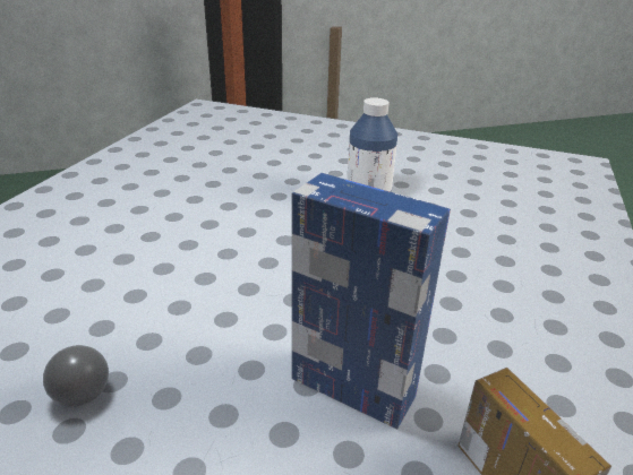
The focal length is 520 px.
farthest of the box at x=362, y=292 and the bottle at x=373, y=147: the bottle
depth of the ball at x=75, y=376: 36.8 cm
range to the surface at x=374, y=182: 64.9 cm
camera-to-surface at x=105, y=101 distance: 244.9 cm
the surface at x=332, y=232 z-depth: 32.6 cm
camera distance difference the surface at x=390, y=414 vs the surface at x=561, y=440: 8.1 cm
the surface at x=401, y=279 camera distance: 31.4 cm
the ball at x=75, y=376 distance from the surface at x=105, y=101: 235.2 cm
